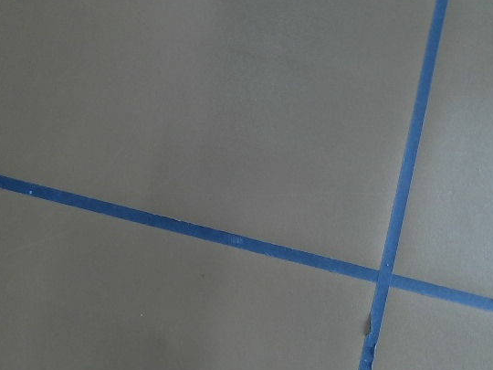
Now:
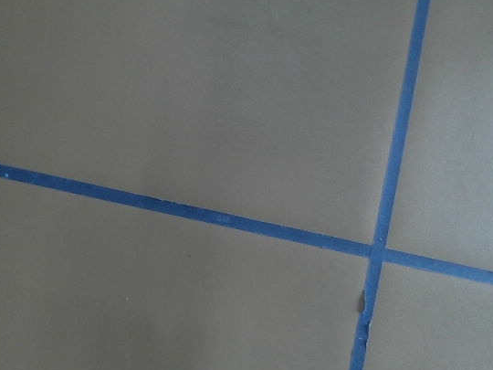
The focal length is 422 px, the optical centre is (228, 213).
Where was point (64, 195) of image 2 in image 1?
[85, 213]
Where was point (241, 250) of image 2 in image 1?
[253, 271]
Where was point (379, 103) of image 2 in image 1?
[389, 135]
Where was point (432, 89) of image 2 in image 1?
[440, 122]
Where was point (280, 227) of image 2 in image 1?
[292, 250]
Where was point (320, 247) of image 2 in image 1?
[330, 270]
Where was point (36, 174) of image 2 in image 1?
[60, 193]
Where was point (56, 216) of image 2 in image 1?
[77, 233]
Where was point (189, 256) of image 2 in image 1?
[203, 275]
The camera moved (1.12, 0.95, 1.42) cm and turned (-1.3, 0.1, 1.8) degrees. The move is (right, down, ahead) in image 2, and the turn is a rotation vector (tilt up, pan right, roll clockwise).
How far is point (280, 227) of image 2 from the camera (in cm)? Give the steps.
In image 1: (292, 250)
Lens distortion: small
Corrected for the turn = (292, 250) rotated by (1.3, -0.1, -1.8) degrees = (292, 238)
Disparity in x = 292 − 280 = 12 px
Pixels from centre = 292 − 228 = 64 px
Depth = (focal length × move right − pixels from centre × move ahead) ÷ disparity = (422 × 1.12 − 64 × 1.42) ÷ 12 = (472.64 − 90.88) ÷ 12 = 381.76 ÷ 12 = 31.8 cm
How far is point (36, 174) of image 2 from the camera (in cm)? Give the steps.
In image 1: (60, 193)
Lens distortion: small
Corrected for the turn = (60, 193) rotated by (1.3, -0.1, -1.8) degrees = (58, 189)
Disparity in x = 58 − 36 = 22 px
Pixels from centre = 58 − 228 = -170 px
Depth = (focal length × move right − pixels from centre × move ahead) ÷ disparity = (422 × 1.12 − (-170) × 1.42) ÷ 22 = (472.64 − (-241.4)) ÷ 22 = 714.04 ÷ 22 = 32.5 cm
